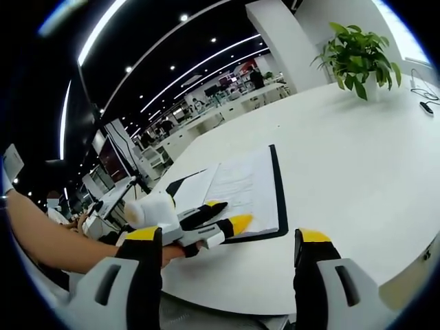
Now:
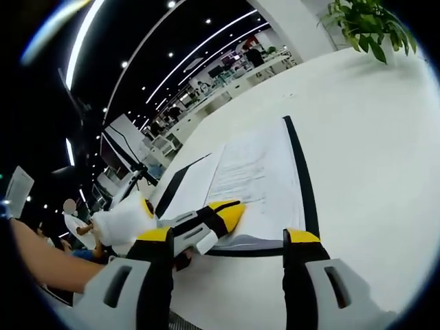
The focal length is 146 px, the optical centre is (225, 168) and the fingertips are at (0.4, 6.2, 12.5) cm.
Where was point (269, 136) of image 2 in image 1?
[256, 160]
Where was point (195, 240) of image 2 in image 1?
[207, 235]
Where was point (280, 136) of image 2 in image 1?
[265, 161]
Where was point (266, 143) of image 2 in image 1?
[253, 165]
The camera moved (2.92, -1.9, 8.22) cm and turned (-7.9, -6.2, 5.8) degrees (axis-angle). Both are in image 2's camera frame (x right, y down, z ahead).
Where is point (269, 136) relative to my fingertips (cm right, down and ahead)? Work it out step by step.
Same point in image 1: (256, 160)
Lens distortion: small
Corrected for the turn = (256, 160) rotated by (7.9, 6.2, -5.8) degrees = (272, 135)
Shift in x = 272 − 269 = 3 px, too small to triangulate
Depth ≈ 30.8 cm
Right of the camera ≈ 9.9 cm
Down from the camera ≈ -7.2 cm
From the fingertips = (right, down, depth) − fingertips = (9.9, -7.2, 30.8) − (0.4, 6.2, 12.5) = (9.5, -13.4, 18.3) cm
Between the fingers? no
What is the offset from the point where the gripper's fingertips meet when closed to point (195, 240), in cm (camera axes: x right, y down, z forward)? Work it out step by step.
Same point in image 1: (207, 235)
Lens distortion: too large to triangulate
Depth ≈ 15.2 cm
Right of the camera ≈ -3.5 cm
Down from the camera ≈ 8.3 cm
From the fingertips = (right, down, depth) − fingertips = (-3.5, 8.3, 15.2) − (0.4, 6.2, 12.5) = (-3.9, 2.1, 2.7) cm
Between the fingers? no
